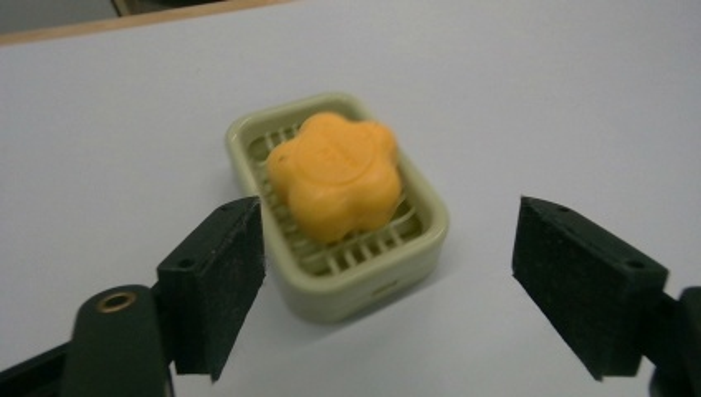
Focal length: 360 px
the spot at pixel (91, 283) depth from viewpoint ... 17.3 cm.
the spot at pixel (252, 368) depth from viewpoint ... 15.3 cm.
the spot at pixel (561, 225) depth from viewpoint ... 7.9 cm.
